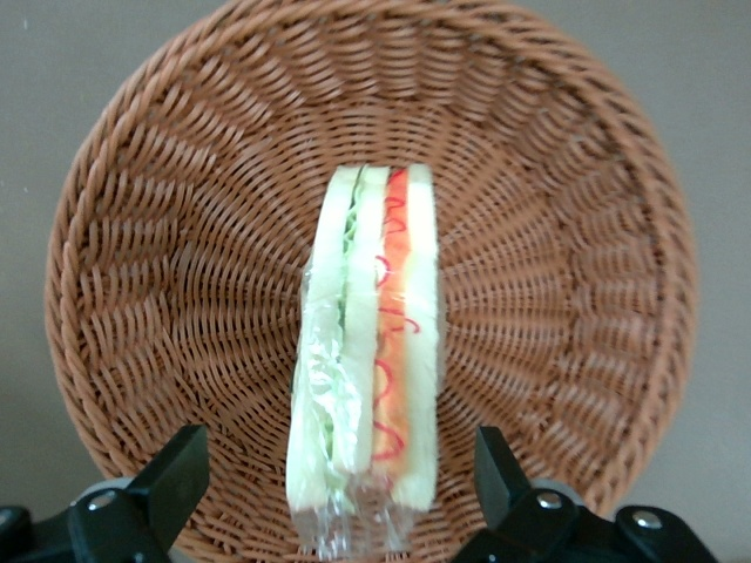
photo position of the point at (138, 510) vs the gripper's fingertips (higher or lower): lower
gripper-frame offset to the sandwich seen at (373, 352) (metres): right 0.010, up 0.031 and back 0.002
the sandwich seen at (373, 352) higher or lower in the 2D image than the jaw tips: higher
